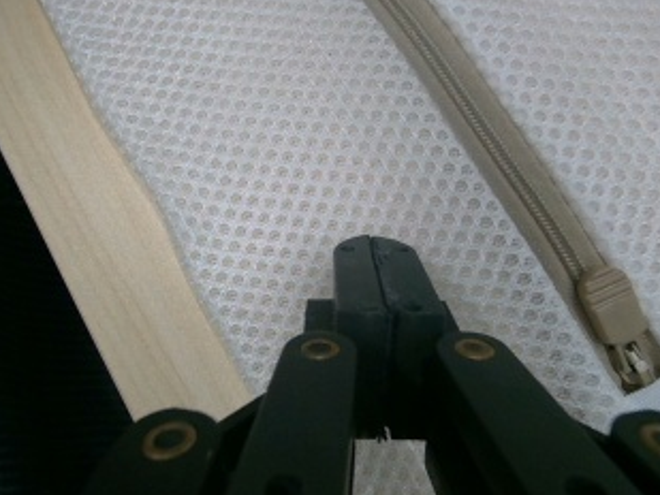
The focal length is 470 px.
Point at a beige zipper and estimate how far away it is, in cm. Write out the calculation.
Location: (498, 152)
Opposite edges: (496, 193), (543, 163)
Size in the image = sqrt((543 - 496)^2 + (193 - 163)^2) = 56 px
Actual size ≈ 1.3 cm
Distance = focal length * actual size / size in the image = 470 * 1.3 / 56 = 10.9 cm
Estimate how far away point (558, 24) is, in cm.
11.1
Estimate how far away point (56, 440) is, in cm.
12.5
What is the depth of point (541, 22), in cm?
11.2
